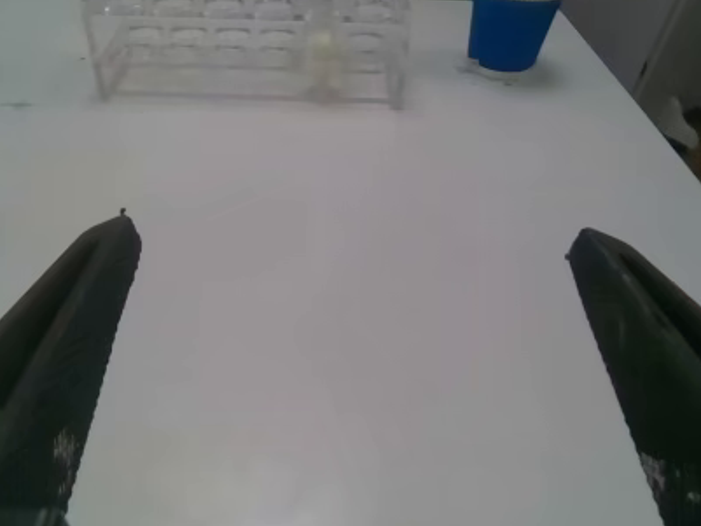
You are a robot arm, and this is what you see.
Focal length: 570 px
<question>depth check: the point at (170, 18) vs the white table near (329, 296), which is farther</question>
<answer>the point at (170, 18)</answer>
<question>What's the camera's distance to the point at (614, 518)?</question>
<answer>~0.231m</answer>
<question>Distance, the white table near (329, 296) to the point at (579, 518)?</question>
<answer>~0.150m</answer>
<question>How far is the point at (579, 518) from me, looking through this camera?</question>
<answer>~0.230m</answer>
<question>Find the distance between the point at (490, 472) and the point at (614, 518).</question>
<answer>~0.049m</answer>
